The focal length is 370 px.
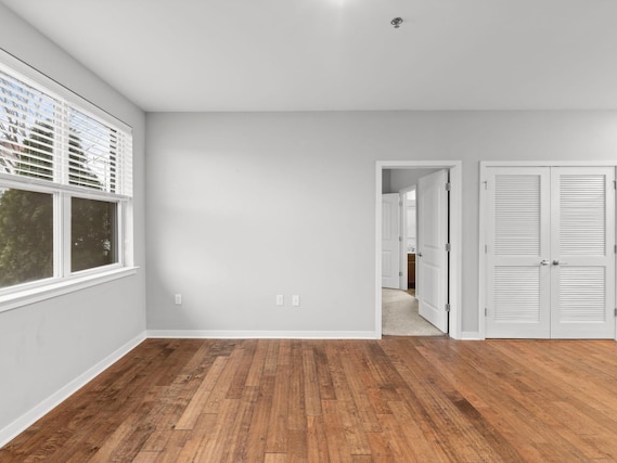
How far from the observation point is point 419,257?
564 cm

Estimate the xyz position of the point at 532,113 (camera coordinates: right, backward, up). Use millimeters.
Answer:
(2581, -4385, 1363)

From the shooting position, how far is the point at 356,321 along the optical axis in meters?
4.40

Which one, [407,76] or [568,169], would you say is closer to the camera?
[407,76]

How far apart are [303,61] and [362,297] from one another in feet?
8.72

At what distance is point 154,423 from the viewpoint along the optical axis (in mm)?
2446

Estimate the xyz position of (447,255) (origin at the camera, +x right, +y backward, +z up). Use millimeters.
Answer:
(1675, -4564, -289)

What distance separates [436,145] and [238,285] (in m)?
2.85

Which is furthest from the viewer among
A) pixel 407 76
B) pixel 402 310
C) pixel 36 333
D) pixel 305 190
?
pixel 402 310

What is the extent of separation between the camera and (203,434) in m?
2.34

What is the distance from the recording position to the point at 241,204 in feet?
14.3

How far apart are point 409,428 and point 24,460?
2.29 metres

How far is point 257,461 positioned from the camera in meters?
2.08

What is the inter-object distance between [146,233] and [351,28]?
10.4 feet

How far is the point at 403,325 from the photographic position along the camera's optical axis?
4957 mm

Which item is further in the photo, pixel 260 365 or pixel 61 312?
pixel 260 365

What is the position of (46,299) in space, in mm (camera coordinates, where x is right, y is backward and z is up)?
(-1873, -2573, -487)

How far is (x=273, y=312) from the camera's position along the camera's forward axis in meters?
4.39

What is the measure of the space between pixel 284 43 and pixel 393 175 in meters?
5.88

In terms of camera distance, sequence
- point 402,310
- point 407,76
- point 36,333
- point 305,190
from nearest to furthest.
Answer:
point 36,333, point 407,76, point 305,190, point 402,310

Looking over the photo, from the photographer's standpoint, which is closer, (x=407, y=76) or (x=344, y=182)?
(x=407, y=76)

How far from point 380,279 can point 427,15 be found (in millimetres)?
2805

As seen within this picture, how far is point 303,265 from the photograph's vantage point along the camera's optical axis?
4.39m
